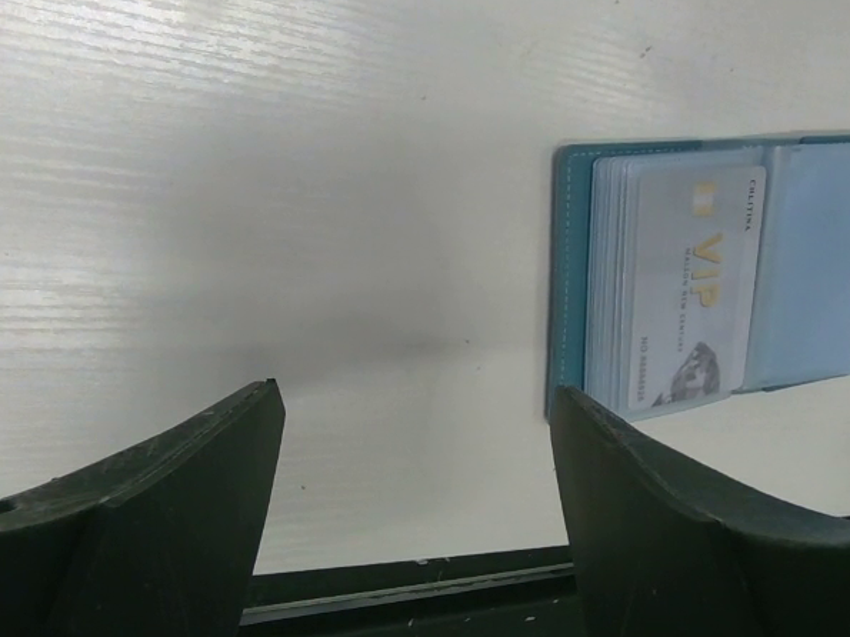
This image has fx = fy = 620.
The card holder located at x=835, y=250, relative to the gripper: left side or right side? right
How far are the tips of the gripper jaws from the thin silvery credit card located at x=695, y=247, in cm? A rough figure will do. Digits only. 13
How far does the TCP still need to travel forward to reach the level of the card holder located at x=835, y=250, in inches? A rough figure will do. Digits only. 4
